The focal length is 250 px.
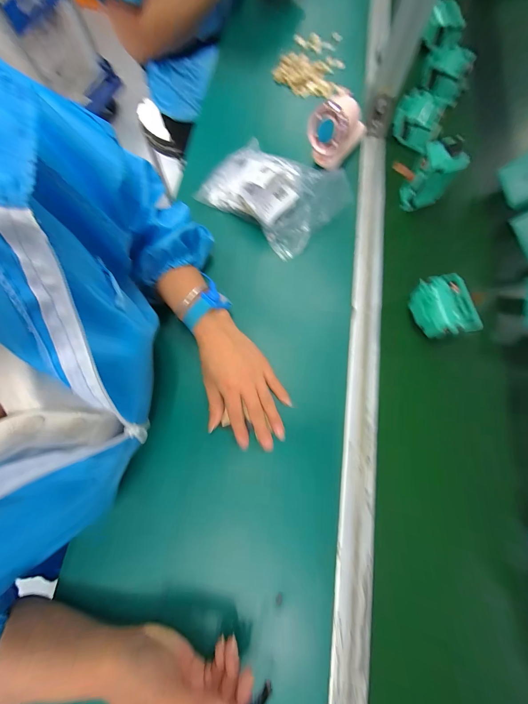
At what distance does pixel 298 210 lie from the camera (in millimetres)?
359

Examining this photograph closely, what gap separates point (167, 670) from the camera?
22.0 cm

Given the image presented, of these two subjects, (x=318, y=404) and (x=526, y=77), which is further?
(x=526, y=77)

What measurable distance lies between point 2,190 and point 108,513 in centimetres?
34.5

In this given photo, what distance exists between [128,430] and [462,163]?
0.538 m

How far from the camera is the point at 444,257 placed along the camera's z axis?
451 millimetres

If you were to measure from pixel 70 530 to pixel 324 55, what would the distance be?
843 millimetres

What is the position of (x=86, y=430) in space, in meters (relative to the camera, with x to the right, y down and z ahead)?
(-0.138, 0.062, 0.198)

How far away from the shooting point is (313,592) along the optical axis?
0.306 m

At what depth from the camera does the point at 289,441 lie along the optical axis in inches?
16.39

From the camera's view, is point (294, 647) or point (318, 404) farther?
point (318, 404)

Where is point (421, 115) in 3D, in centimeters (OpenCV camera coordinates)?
(26.6, -40.0, 42.9)

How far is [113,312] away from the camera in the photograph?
0.663 ft

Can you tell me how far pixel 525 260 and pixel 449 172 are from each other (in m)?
0.185

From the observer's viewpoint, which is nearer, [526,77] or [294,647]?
[294,647]

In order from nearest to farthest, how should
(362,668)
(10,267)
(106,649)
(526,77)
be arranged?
(10,267)
(106,649)
(362,668)
(526,77)

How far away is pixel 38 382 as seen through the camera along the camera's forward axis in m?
0.165

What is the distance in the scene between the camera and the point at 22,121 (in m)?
0.133

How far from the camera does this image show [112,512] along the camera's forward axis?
1.042ft

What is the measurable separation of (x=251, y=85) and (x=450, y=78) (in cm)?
40.4

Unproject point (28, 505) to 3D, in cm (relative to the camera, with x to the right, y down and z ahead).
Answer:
(-15.7, 10.3, 16.9)

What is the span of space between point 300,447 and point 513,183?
53.6 centimetres

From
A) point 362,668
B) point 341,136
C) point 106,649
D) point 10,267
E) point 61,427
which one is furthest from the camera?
point 341,136
